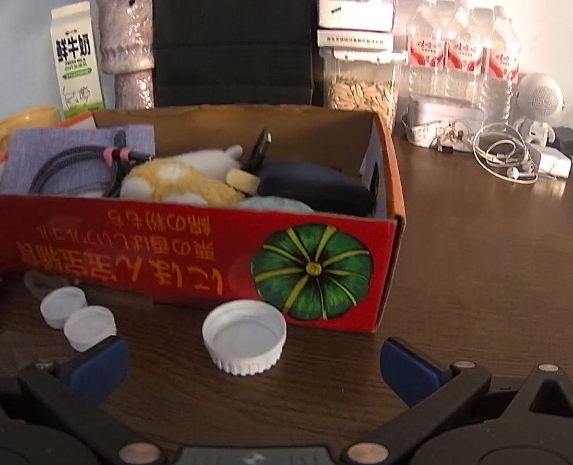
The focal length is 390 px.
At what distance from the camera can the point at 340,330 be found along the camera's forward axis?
0.673 ft

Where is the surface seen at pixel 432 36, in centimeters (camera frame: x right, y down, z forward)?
(22.8, -29.9, 51.0)

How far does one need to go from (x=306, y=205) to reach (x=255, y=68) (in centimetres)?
39.7

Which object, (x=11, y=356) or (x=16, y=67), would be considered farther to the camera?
(x=16, y=67)

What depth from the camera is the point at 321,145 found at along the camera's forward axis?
0.381m

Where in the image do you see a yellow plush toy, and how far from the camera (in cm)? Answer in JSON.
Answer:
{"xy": [171, 180], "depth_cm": 24.7}

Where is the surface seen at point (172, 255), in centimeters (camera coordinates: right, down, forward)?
(-5.9, 1.2, 19.6)

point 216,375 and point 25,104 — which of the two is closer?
point 216,375

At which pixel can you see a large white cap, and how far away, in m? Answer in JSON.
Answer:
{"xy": [245, 337], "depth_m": 0.181}

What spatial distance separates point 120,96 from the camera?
606mm

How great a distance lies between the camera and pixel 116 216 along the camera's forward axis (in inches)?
7.42

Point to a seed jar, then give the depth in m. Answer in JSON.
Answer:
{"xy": [359, 92], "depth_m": 0.505}

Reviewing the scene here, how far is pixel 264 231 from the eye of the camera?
17.8 centimetres

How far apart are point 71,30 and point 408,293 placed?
0.621 meters

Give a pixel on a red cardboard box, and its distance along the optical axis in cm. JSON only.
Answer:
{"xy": [171, 258], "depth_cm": 19.8}

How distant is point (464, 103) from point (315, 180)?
38.9cm

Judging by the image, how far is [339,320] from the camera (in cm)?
19.9

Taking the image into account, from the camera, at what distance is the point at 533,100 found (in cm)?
49.0

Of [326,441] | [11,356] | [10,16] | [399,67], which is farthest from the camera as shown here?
[10,16]

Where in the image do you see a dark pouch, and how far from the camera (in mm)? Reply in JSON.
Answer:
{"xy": [318, 185], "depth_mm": 226}

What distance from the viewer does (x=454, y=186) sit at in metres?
0.387

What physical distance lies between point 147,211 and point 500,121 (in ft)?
1.882
